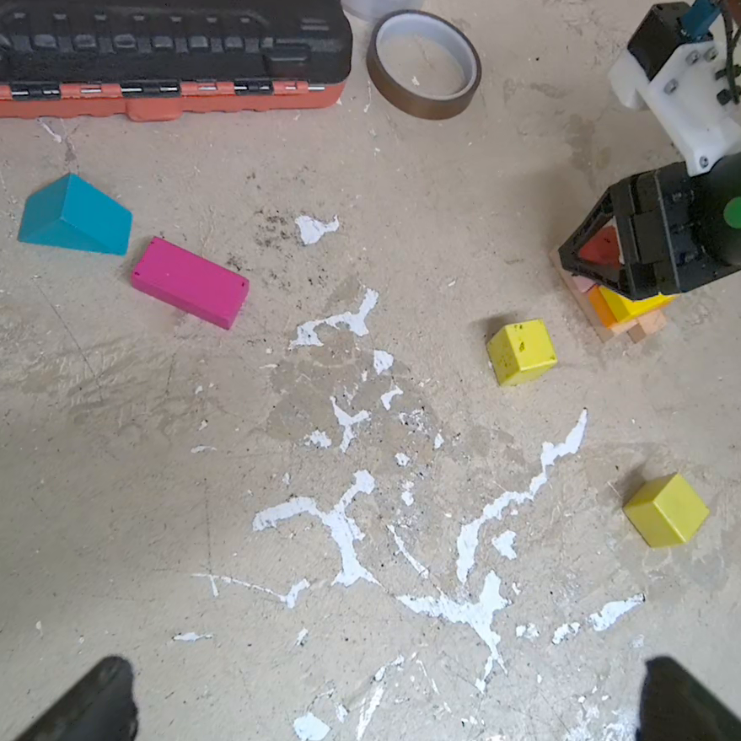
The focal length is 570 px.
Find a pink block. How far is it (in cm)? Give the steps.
Pixel: (208, 291)
Endpoints: (140, 259), (241, 306)
Apparent span = √((241 - 140)² + (306 - 259)²) = 111 px
Physical span ≈ 6.3 cm
Depth = focal length · physical span / apparent span = 570 · 6.3 / 111 = 32.4 cm
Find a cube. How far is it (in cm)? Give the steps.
Pixel: (523, 347)
Endpoints: (492, 361), (551, 342)
Apparent span = √((551 - 492)² + (361 - 342)²) = 62 px
Physical span ≈ 3.9 cm
Depth = focal length · physical span / apparent span = 570 · 3.9 / 62 = 35.9 cm
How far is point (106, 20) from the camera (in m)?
0.325
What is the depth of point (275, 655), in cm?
28.9
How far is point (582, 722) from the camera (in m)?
0.317
